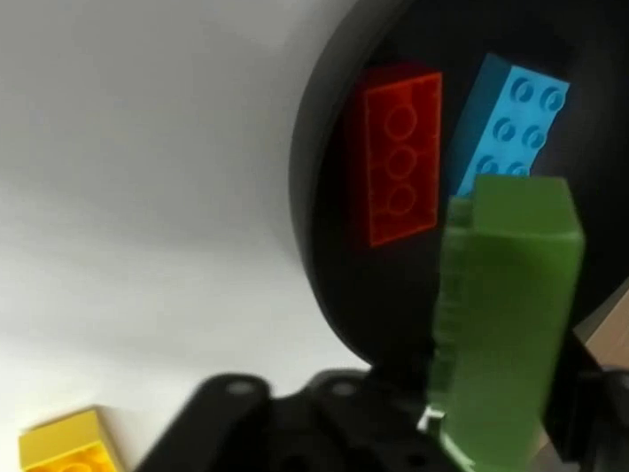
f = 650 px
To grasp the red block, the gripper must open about 3 centimeters.
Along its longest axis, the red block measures 6 centimeters.
